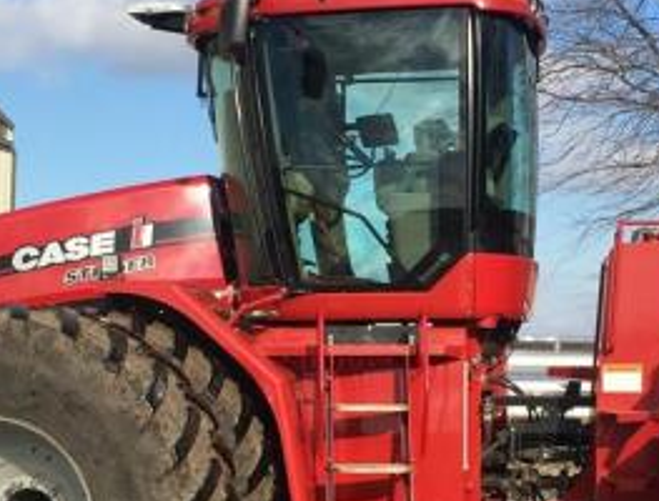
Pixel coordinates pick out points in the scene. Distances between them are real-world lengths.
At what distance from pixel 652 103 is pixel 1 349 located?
10.0 metres

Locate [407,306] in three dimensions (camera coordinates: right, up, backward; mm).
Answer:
(313, -227, -5146)

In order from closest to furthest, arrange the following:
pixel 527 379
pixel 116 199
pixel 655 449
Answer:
pixel 655 449 < pixel 116 199 < pixel 527 379

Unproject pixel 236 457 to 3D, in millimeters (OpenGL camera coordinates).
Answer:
(-336, -762, -4804)

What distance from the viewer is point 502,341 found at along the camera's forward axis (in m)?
5.70

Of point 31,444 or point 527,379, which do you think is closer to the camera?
point 31,444

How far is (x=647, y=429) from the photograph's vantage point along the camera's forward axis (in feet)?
14.8

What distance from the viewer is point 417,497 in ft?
16.1

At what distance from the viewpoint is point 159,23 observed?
19.8ft

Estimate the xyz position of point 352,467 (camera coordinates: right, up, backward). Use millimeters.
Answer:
(88, -814, -4843)

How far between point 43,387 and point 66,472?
0.39 meters

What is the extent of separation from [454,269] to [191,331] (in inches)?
41.7

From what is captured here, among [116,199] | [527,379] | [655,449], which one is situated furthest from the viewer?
[527,379]

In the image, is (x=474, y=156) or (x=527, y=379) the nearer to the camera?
(x=474, y=156)

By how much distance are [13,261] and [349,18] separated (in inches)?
70.6

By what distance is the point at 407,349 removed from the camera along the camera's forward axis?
500 centimetres

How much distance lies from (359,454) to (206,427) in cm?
67

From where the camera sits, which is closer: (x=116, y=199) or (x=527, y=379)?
(x=116, y=199)

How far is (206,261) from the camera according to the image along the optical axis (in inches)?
220

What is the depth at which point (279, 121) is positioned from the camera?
521 cm

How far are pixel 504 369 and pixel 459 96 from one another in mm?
1297

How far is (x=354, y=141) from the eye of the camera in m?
5.18

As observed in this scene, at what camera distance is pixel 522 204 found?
18.0 feet
